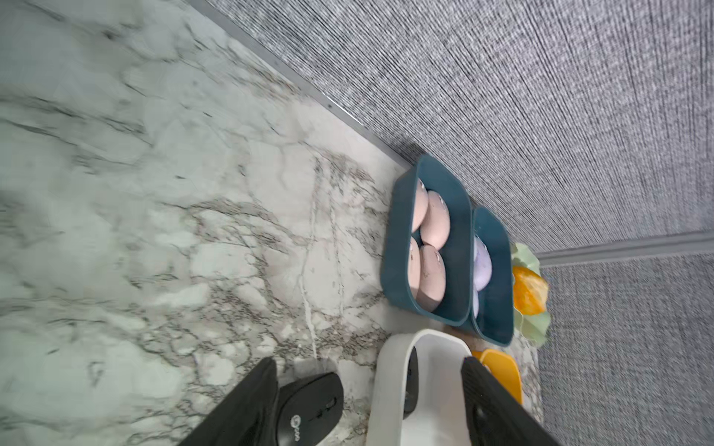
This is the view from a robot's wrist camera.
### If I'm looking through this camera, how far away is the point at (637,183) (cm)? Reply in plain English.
The point at (637,183) is at a depth of 48 cm.

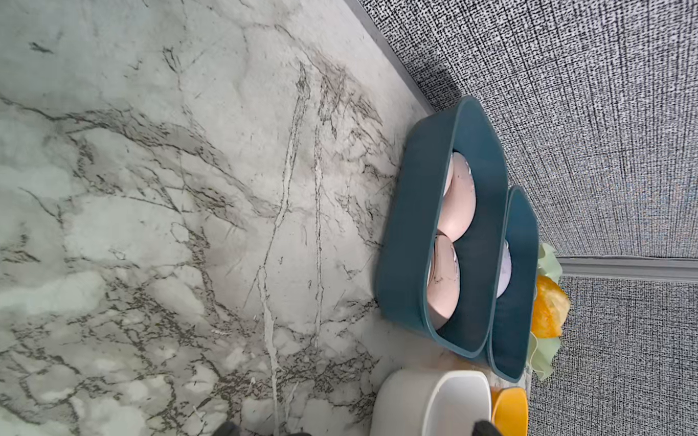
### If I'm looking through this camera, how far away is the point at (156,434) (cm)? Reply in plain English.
The point at (156,434) is at a depth of 18 cm.

